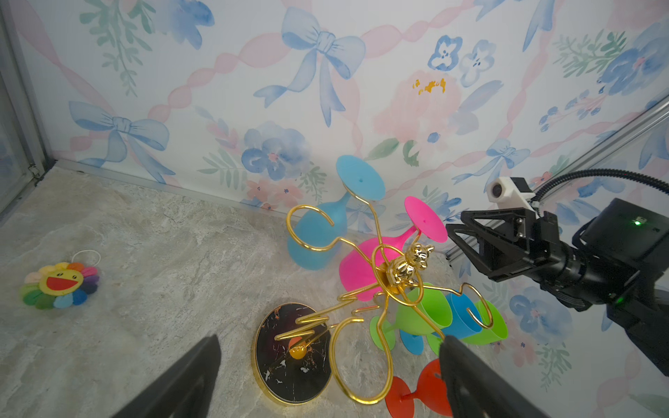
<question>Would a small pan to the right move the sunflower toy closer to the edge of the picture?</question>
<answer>yes</answer>
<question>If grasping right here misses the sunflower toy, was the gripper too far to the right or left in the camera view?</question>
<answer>right</answer>
